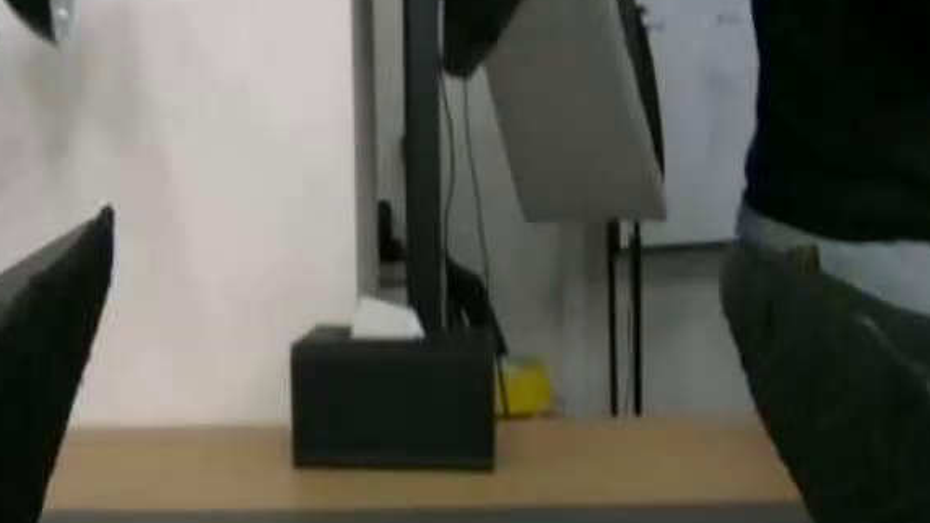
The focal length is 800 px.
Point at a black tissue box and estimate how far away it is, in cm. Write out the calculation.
Position in the image: (373, 401)
Opposite edges: (291, 397), (492, 400)
Span in pixels = √((492 − 291)² + (400 − 397)²) = 201 px
Actual span ≈ 19.6 cm
Distance = focal length × actual span / span in pixels = 800 × 19.6 / 201 = 78.0 cm
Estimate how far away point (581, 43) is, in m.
1.91
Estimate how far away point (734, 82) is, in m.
2.69
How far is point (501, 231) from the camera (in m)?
3.10
